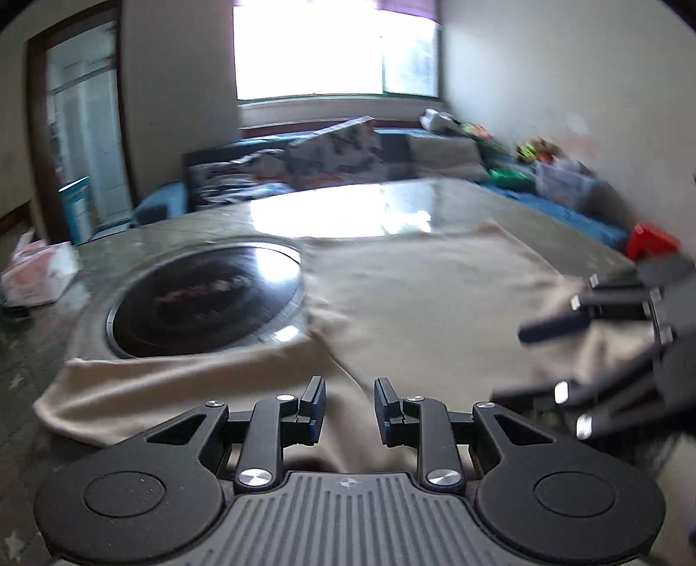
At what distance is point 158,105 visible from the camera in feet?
4.732

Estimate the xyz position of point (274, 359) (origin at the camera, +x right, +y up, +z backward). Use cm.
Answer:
(-5.1, -3.5, -20.9)

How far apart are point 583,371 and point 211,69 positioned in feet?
7.389

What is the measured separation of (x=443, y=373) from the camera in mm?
203

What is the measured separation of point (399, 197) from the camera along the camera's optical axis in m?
0.580

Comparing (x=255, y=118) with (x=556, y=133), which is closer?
(x=556, y=133)

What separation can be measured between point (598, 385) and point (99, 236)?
3758mm

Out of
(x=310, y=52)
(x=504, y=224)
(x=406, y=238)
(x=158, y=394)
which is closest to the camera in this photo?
(x=158, y=394)

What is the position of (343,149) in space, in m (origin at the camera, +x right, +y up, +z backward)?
(-0.045, 0.998, -1.849)

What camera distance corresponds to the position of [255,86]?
2172mm

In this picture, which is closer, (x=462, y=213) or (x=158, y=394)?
(x=158, y=394)

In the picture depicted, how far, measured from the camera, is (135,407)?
0.180m

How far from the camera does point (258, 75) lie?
83.56 inches

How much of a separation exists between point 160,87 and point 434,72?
2577mm

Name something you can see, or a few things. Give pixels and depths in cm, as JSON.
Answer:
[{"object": "cream shirt", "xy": [418, 296], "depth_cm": 28.5}]

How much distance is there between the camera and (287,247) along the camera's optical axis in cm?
39.7

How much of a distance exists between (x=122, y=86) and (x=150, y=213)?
113.9 centimetres

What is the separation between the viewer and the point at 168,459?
0.203 ft
